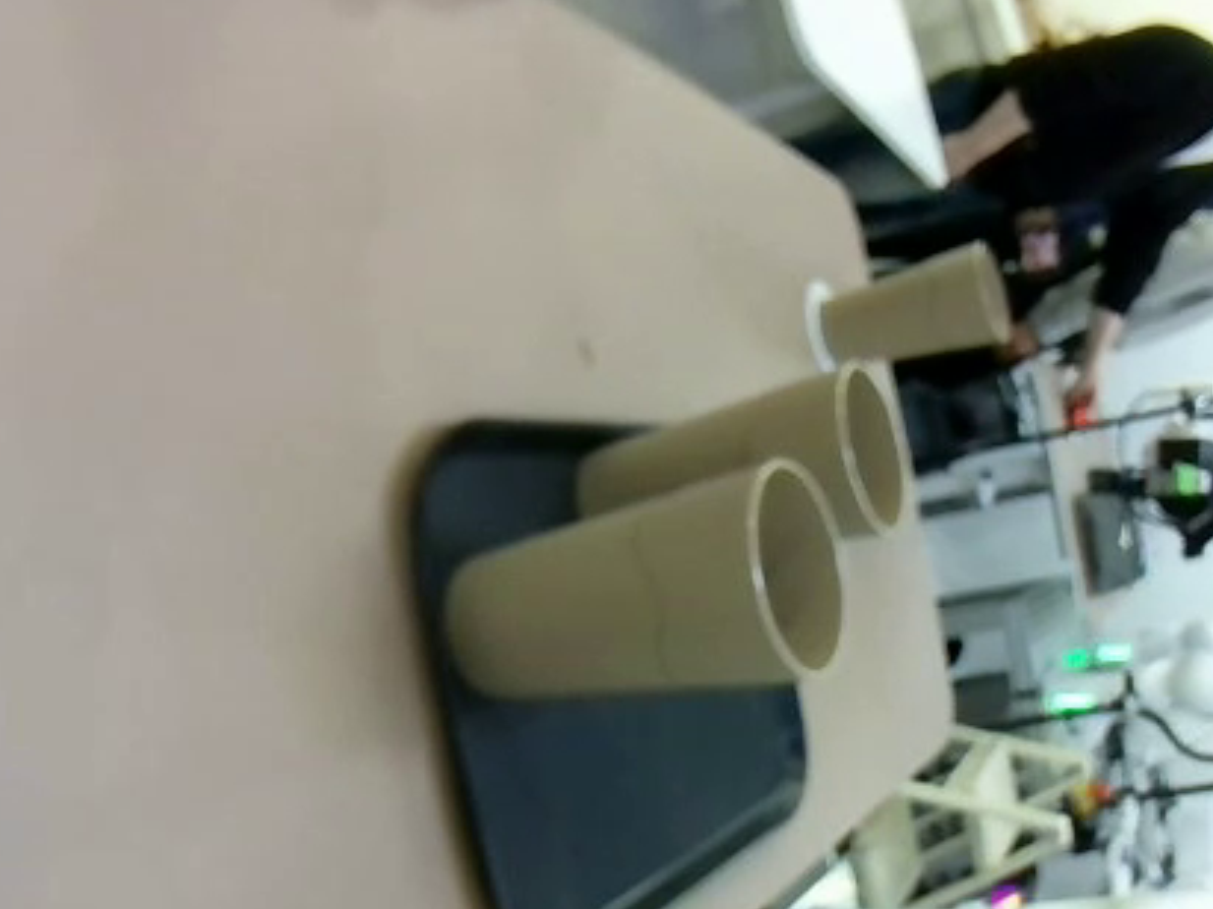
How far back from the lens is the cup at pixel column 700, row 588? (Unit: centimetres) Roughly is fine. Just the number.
39

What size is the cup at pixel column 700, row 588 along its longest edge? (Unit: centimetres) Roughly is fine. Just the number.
17

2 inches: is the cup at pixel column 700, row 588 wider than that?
yes

